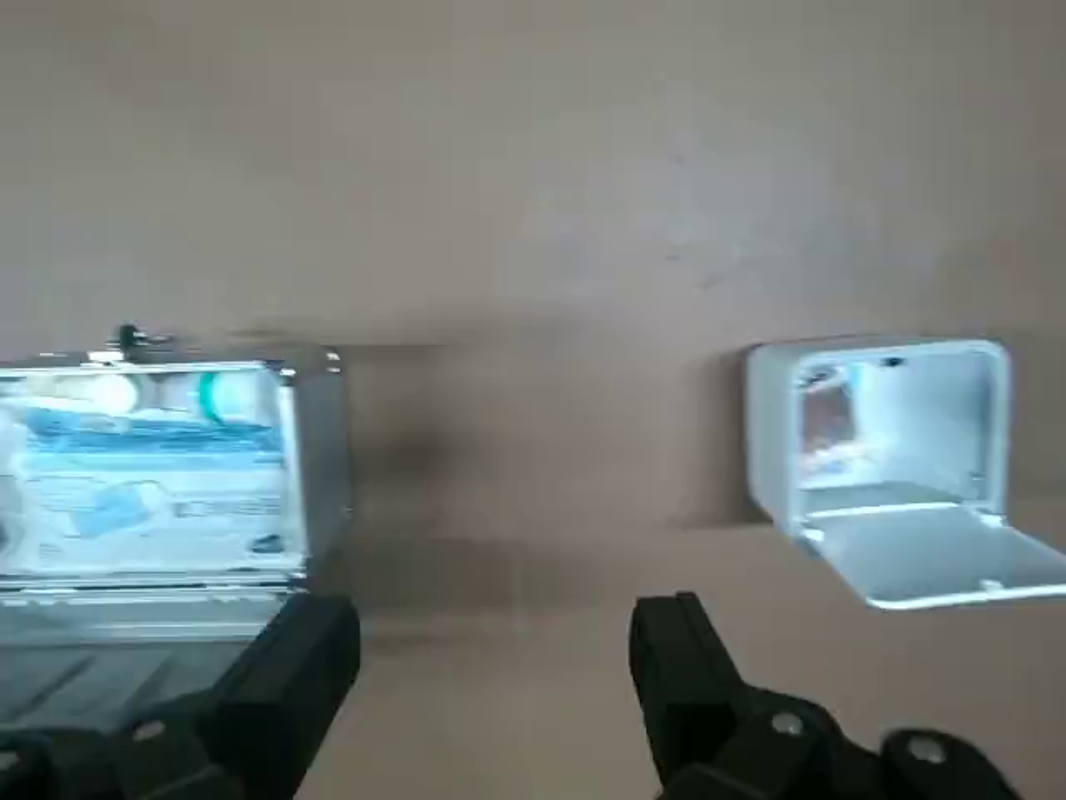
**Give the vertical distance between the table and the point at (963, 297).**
It's 0.000 metres up.

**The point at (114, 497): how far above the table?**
Its height is 0.055 metres.

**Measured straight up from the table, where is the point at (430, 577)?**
Its height is 0.000 metres.

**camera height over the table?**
It's 0.544 metres up.

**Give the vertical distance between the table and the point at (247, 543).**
Its height is 0.042 metres.

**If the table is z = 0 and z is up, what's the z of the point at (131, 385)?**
It's 0.088 metres up.

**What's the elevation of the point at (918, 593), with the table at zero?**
It's 0.190 metres up.

